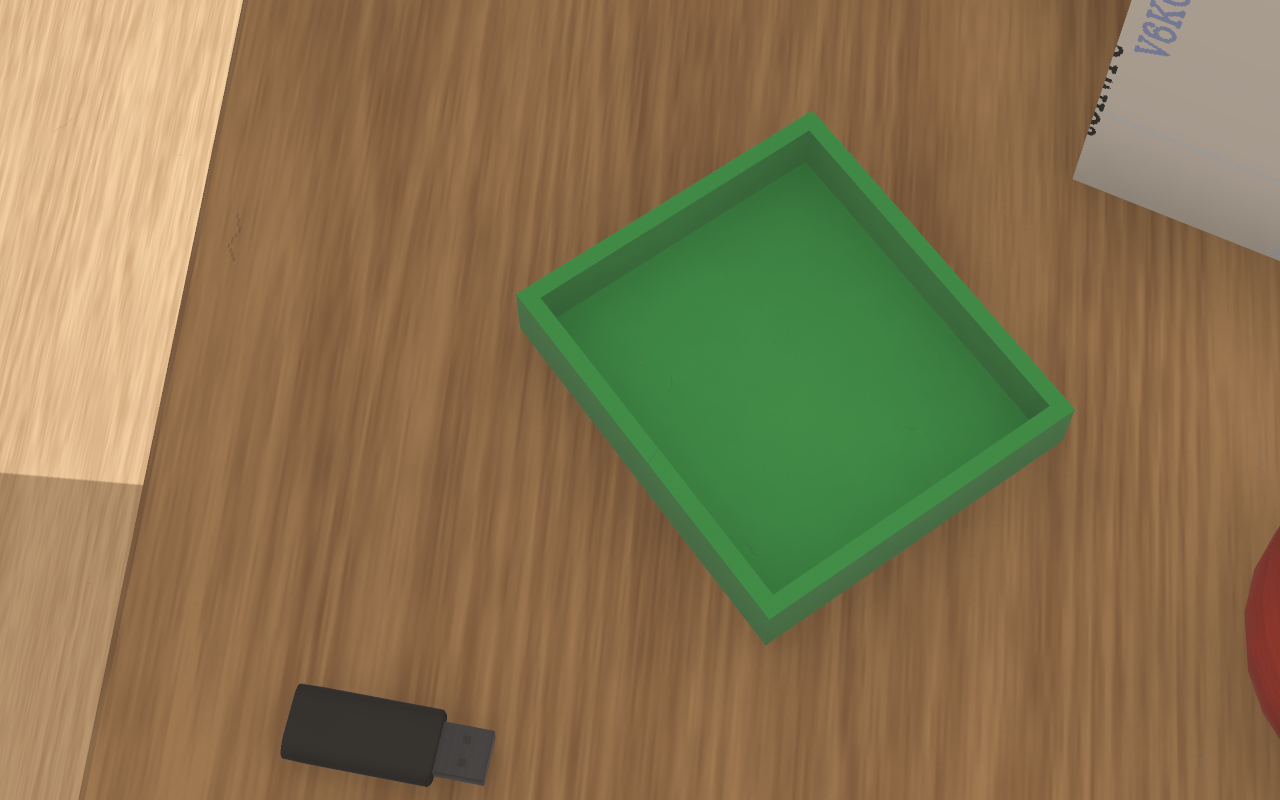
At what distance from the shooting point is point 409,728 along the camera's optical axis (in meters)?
0.504

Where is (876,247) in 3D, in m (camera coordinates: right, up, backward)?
(0.060, 0.038, -0.563)

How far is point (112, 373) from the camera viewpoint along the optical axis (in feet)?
4.307

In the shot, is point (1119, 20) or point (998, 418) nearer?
point (998, 418)

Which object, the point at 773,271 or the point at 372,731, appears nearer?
the point at 372,731

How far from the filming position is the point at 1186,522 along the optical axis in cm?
53.4

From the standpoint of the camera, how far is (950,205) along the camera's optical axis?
57.1 centimetres

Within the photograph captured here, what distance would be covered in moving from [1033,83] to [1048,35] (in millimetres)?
16

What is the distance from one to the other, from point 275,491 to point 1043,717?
190 millimetres

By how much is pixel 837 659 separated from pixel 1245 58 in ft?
0.543

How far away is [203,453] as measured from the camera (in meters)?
0.543

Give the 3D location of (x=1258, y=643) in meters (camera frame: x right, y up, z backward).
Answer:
(0.132, -0.052, -0.477)

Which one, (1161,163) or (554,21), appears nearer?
(1161,163)

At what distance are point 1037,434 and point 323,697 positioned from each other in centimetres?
17.7

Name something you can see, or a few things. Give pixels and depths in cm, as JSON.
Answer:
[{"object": "USB stick", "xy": [383, 738], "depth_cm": 50.3}]

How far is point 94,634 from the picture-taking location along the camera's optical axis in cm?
124.3

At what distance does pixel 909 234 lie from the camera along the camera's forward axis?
0.547 m

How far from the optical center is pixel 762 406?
544 mm
